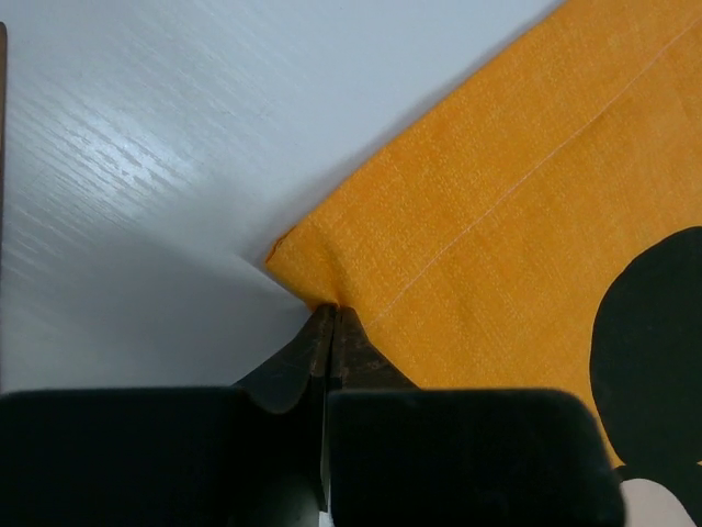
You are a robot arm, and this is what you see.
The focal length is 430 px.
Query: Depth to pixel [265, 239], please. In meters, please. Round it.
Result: 0.14 m
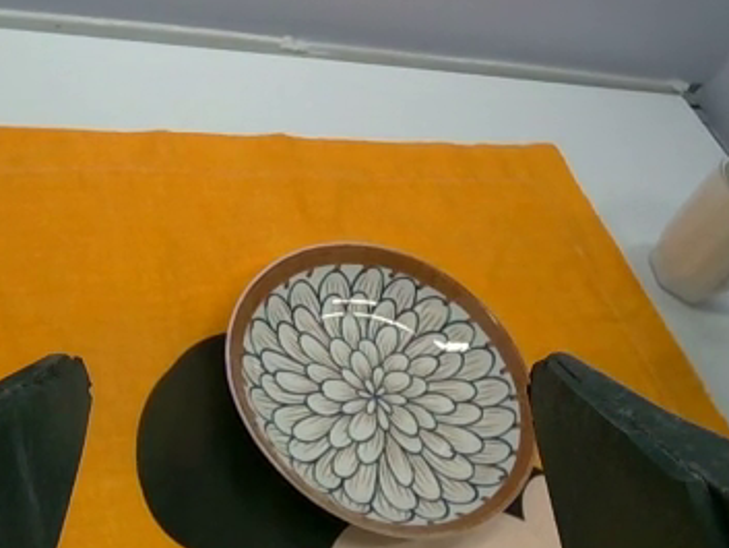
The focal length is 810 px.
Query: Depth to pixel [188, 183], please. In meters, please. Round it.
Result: 0.57 m
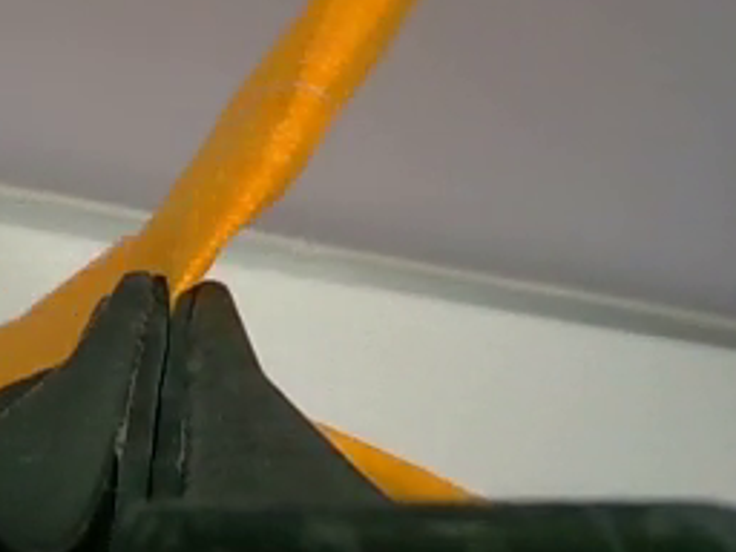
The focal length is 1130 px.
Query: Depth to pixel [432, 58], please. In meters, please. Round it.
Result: 0.71 m
